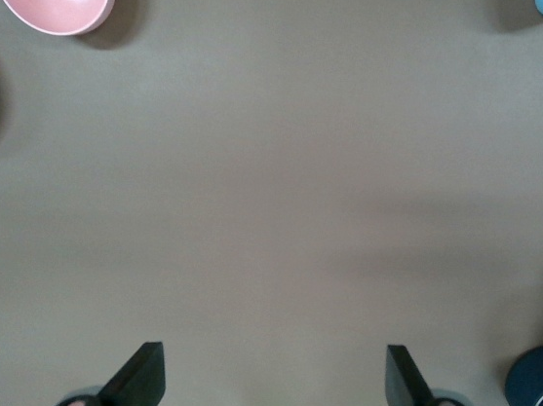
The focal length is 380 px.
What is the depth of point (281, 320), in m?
0.615
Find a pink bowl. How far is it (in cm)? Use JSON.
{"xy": [58, 8], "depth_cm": 47.9}
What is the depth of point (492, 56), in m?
0.513
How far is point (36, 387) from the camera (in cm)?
64.4
